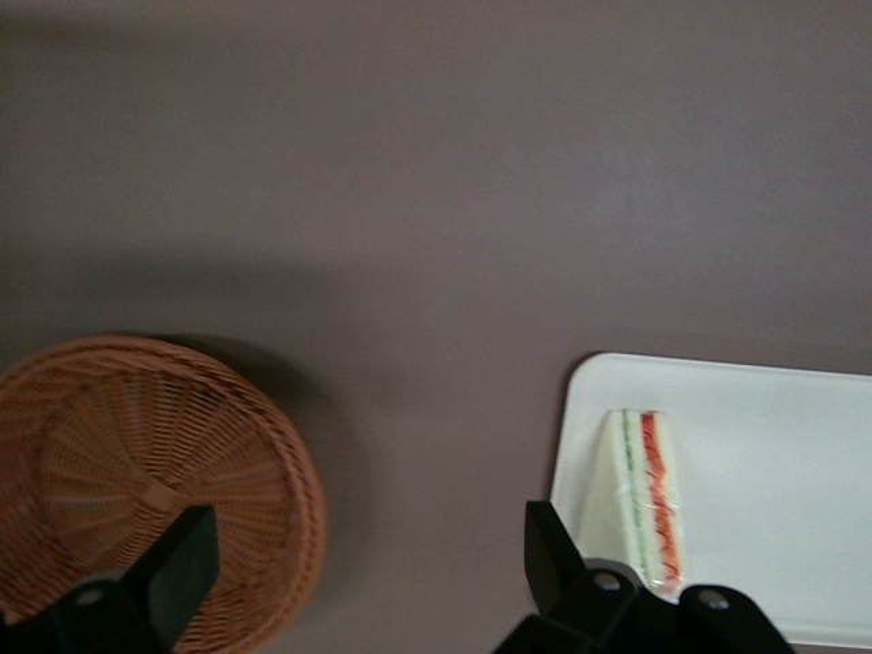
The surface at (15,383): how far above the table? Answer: 0.055 metres.
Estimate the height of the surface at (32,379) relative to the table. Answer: 0.051 metres.
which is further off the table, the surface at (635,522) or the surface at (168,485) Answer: The surface at (635,522).
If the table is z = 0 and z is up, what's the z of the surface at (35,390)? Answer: 0.041 metres.
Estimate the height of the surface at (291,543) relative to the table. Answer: 0.025 metres.
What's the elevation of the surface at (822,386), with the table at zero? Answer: 0.000 metres.
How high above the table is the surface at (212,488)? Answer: 0.020 metres.
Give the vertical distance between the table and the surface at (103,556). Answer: 0.017 metres.
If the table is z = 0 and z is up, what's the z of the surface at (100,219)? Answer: 0.000 metres.
